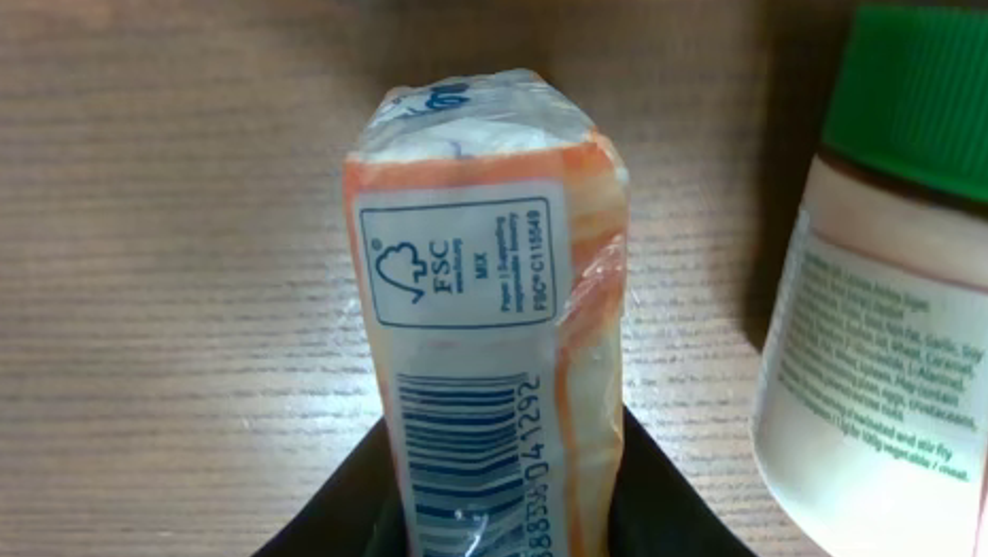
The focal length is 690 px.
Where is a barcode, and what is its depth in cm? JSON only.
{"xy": [460, 411], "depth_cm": 5.9}
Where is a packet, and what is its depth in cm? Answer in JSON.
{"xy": [483, 166], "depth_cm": 5.5}
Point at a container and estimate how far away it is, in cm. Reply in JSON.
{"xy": [965, 426], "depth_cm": 8.8}
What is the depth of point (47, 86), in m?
0.132
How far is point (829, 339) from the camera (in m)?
0.103
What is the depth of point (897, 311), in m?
0.093
